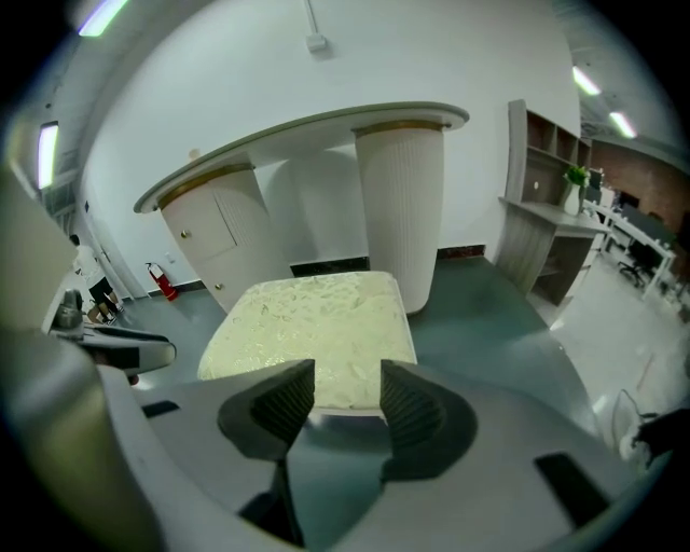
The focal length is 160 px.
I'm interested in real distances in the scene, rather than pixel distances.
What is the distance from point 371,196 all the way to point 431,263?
1.066 ft

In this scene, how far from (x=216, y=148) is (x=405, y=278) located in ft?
2.246

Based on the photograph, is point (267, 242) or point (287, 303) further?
point (267, 242)

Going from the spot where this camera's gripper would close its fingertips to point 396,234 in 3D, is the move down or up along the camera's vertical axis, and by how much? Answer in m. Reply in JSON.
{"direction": "up", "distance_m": 0.192}

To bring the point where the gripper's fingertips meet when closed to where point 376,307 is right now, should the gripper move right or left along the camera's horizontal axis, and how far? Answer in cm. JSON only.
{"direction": "right", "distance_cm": 4.5}

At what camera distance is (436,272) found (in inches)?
35.50

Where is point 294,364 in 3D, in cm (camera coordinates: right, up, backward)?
(-3.1, -5.2, -8.9)

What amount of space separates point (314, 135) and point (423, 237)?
43.8cm

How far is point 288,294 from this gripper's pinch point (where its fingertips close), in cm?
17.8

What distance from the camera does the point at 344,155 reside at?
692 mm

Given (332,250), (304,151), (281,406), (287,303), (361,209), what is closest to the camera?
(281,406)

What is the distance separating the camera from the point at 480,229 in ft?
2.807

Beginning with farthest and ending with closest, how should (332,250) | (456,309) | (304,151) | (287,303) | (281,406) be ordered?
(332,250) > (456,309) > (304,151) > (287,303) > (281,406)

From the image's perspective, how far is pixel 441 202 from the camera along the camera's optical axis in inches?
17.37

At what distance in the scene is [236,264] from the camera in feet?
1.668

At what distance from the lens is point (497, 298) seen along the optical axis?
2.203ft

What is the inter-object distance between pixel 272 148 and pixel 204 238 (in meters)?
0.349

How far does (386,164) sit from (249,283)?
603mm

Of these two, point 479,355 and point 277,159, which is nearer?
point 479,355

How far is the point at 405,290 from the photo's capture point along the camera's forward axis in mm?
612

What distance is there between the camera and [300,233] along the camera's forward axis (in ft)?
3.098

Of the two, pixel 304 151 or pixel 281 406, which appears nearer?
pixel 281 406

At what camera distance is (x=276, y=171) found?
736mm

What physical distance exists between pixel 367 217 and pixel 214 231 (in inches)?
20.52

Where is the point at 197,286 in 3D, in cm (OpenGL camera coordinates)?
(-141.7, -7.3, -123.3)

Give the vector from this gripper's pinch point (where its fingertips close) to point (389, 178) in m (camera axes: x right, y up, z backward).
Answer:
(0.126, 0.328, -0.290)

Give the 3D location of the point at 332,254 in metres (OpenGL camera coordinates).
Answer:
(-0.087, 0.151, -1.026)
